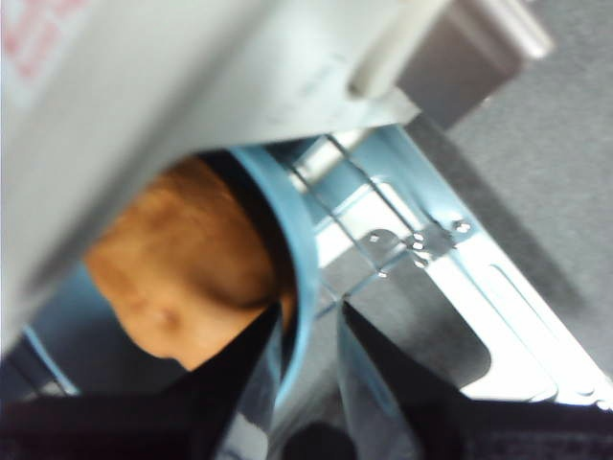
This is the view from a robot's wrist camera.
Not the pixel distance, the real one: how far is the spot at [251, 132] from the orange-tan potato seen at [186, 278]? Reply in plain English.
The segment joining the spot at [251, 132] and the orange-tan potato seen at [186, 278] has a length of 82mm.
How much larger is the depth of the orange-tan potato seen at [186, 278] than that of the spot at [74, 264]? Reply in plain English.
The depth gap between the spot at [74, 264] and the farther orange-tan potato seen at [186, 278] is 70mm.
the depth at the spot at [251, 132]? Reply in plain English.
The spot at [251, 132] is at a depth of 68mm.
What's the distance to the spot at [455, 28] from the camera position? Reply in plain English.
From the lens, the spot at [455, 28] is about 74mm away.
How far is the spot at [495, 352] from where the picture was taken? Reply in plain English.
The estimated depth of the spot at [495, 352] from the camera is 242mm.
